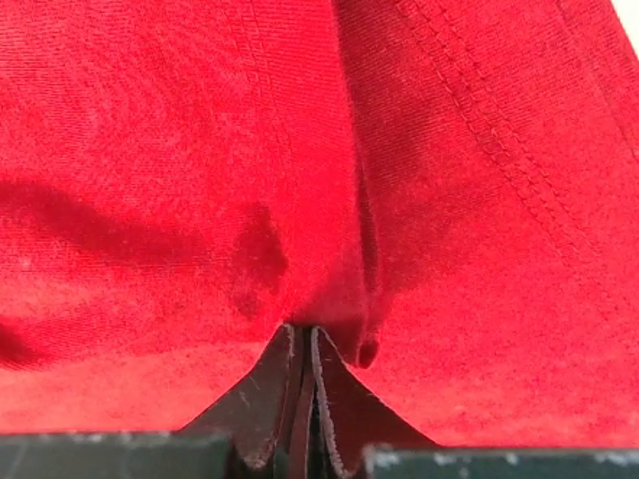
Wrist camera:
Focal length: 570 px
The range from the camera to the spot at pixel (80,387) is 7.0 in.
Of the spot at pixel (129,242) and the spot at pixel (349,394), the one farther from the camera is the spot at pixel (129,242).
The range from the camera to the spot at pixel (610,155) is 4.9 in.
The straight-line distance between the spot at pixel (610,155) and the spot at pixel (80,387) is 6.4 in.
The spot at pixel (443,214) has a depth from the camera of 5.3 in.
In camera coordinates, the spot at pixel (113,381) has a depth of 6.9 in.
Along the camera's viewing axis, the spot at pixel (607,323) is 6.0 in out.
